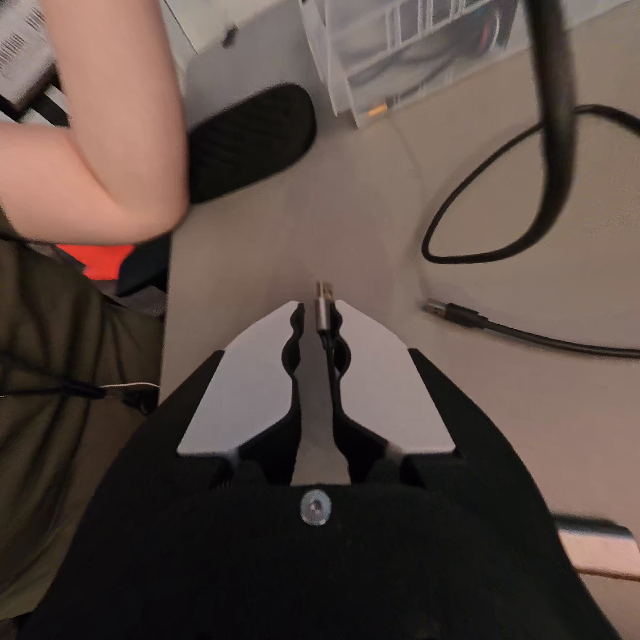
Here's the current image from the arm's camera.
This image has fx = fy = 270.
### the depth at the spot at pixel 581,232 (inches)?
6.7 in

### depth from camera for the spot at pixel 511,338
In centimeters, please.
16.3 cm

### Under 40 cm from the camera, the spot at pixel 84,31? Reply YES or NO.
YES

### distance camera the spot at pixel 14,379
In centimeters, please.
22.5 cm

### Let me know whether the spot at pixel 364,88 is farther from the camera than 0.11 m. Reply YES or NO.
YES

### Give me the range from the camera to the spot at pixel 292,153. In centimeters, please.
27.7 cm

